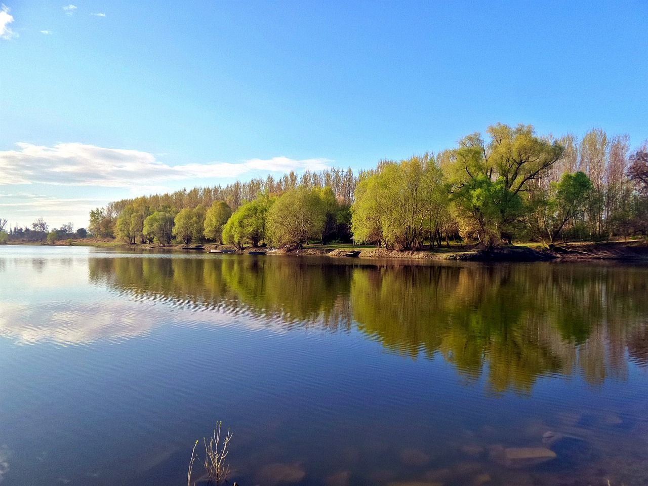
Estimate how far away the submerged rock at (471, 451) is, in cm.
586.7
